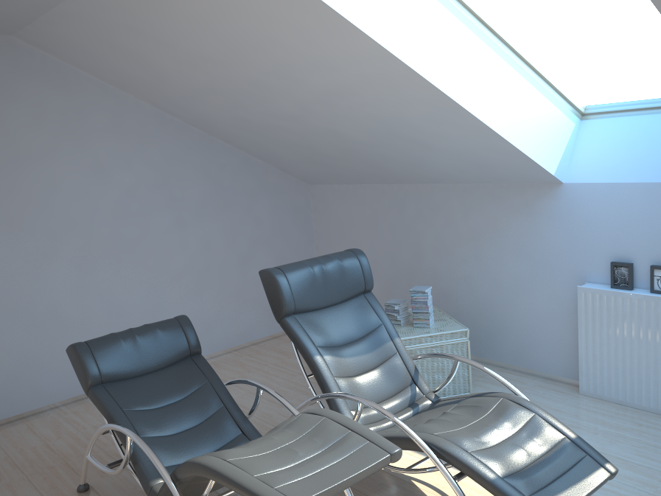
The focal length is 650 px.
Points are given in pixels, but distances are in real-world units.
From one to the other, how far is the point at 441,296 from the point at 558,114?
73.9 inches

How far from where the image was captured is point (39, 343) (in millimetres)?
5190

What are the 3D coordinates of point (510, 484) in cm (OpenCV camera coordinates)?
(78, 102, 282)

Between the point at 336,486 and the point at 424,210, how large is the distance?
355 centimetres

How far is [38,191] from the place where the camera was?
511 cm

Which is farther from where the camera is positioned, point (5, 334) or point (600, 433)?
point (5, 334)

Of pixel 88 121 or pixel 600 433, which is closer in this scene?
pixel 600 433

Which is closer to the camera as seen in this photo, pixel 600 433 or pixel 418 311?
pixel 600 433

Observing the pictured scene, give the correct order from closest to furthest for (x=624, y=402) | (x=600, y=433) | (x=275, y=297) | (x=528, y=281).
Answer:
(x=275, y=297) < (x=600, y=433) < (x=624, y=402) < (x=528, y=281)

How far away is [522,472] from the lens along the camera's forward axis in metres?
2.92

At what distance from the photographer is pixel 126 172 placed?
5.56 meters

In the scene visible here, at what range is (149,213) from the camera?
573 centimetres

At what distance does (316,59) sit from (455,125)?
1.01m

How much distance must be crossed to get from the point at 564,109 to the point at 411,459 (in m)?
2.60

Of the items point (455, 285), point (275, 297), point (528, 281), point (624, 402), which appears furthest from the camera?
point (455, 285)

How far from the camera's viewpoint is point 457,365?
3.77 metres

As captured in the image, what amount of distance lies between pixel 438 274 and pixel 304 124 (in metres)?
1.78

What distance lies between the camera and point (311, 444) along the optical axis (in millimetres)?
2787

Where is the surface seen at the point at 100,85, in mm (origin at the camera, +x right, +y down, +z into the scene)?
(-1893, -1334, 5370)

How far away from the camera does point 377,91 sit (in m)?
4.01

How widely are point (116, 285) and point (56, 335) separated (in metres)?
0.63

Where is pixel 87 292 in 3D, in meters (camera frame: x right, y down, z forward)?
(-2.03, 0.38, 5.41)

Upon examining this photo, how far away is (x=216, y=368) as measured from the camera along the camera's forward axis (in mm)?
5911
